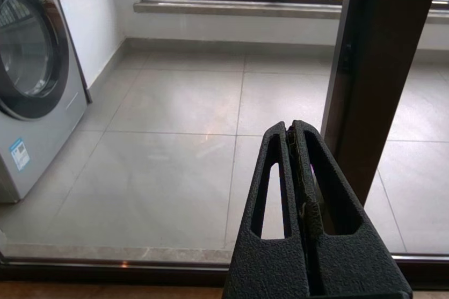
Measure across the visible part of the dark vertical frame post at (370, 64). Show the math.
Actual size ~ 12.2 cm
Opposite edges: (335, 53), (406, 77)
Size in the image = sqrt((406 - 335)**2 + (77 - 53)**2) = 75 px
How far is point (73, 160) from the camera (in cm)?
143.5
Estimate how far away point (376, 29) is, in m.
0.517
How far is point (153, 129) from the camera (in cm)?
161.0
